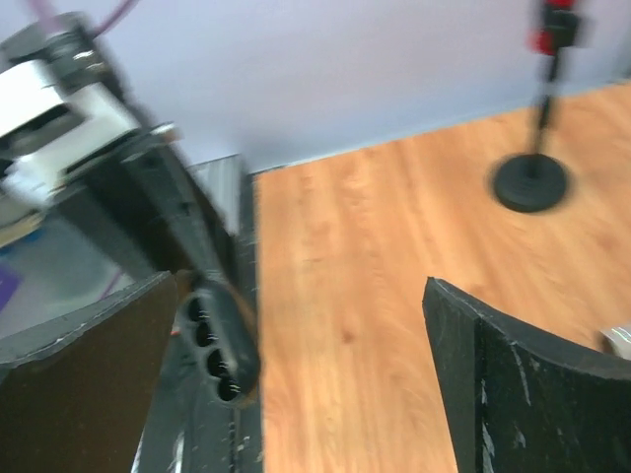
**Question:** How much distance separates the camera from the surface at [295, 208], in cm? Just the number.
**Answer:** 69.4

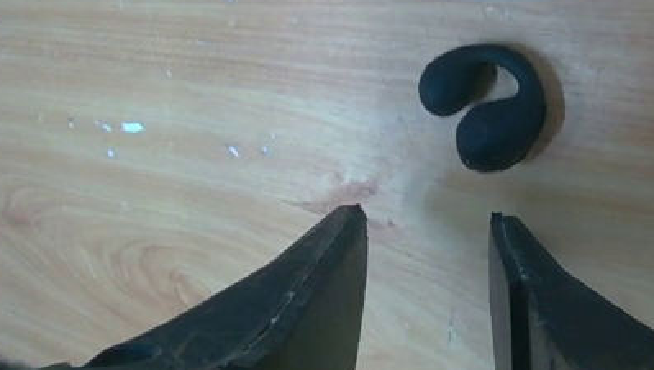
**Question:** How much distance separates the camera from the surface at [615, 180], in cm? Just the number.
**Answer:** 13.2

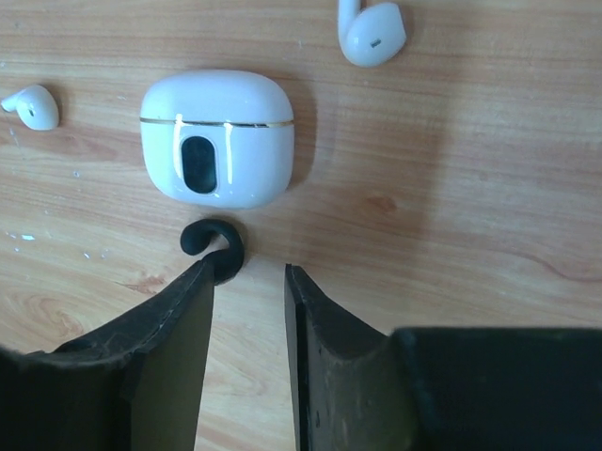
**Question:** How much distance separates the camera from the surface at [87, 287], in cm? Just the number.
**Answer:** 19.3

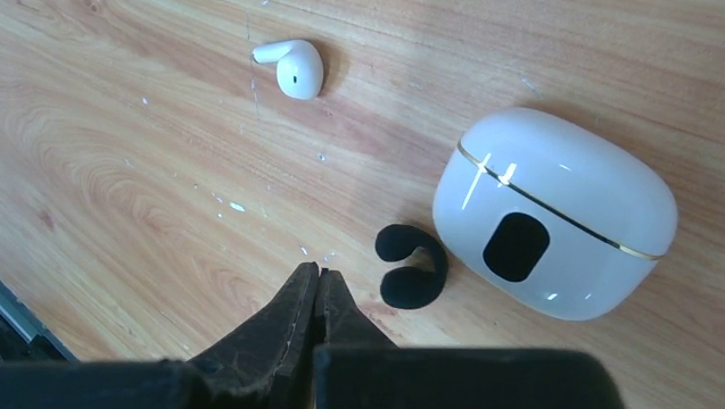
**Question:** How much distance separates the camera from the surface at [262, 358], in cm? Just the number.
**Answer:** 7.7

